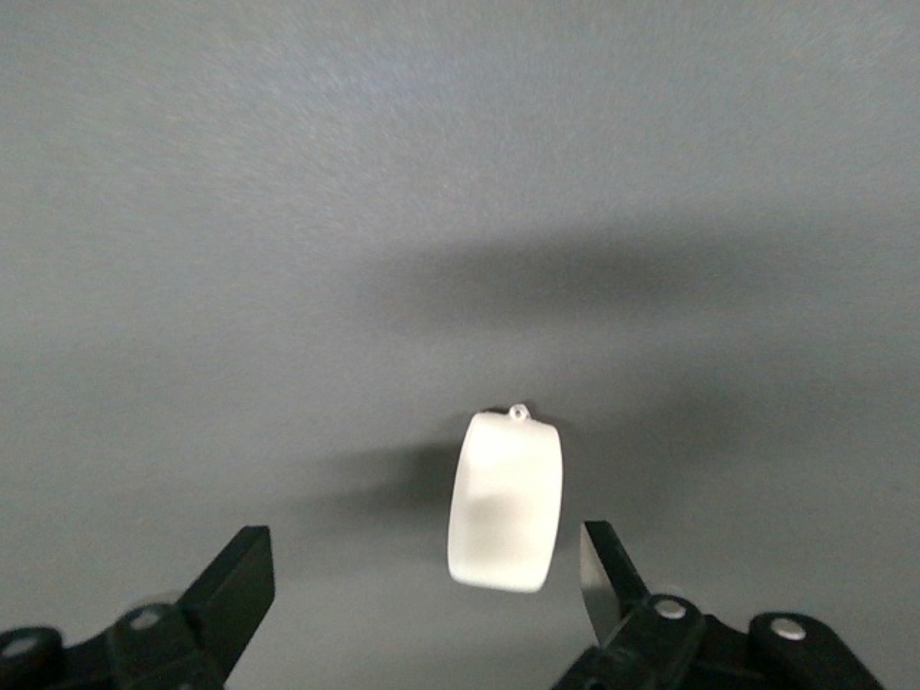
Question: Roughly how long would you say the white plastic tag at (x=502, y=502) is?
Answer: 6.6 centimeters

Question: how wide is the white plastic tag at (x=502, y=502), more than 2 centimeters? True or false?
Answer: true

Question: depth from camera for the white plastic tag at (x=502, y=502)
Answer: 19.3 centimeters

